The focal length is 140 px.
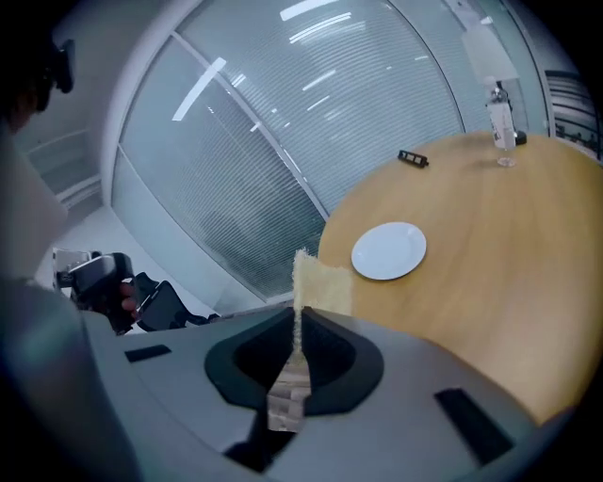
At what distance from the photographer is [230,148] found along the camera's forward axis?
2.286ft

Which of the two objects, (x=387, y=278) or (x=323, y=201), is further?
(x=323, y=201)

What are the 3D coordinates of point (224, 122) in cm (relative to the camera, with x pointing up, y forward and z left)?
(65.9, 61.2, 43.9)

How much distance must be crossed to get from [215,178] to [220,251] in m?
0.65

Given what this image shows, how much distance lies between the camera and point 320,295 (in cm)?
12.4

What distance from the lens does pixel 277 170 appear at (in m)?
0.76

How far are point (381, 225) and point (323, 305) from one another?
0.896ft

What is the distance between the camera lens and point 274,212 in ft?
2.99

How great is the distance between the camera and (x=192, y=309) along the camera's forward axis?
1.69m

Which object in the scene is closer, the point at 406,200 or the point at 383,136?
the point at 406,200

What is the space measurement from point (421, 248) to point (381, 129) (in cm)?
70.0

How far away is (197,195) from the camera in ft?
2.87

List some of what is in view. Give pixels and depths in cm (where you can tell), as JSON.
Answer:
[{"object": "small bottle", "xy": [502, 122]}, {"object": "table", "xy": [509, 273]}, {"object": "plate", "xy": [389, 250], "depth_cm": 25.6}, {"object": "sponge", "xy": [324, 282], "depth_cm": 12.8}]

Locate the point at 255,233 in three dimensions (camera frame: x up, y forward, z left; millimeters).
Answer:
(40, 1022, 344)

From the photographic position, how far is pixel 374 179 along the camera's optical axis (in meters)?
0.56

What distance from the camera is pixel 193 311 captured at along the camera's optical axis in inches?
66.76

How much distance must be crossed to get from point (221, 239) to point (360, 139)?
118.4cm
